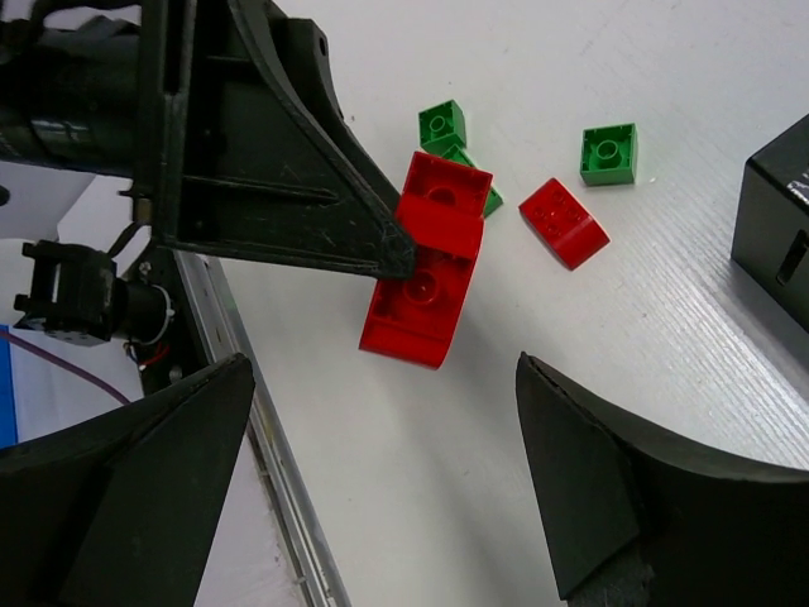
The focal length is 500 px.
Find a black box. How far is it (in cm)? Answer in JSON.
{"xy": [771, 239], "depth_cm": 21.6}
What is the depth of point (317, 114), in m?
0.21
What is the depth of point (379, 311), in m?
0.18
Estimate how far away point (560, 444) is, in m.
0.11
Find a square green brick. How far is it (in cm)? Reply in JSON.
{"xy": [608, 146], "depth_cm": 32.3}
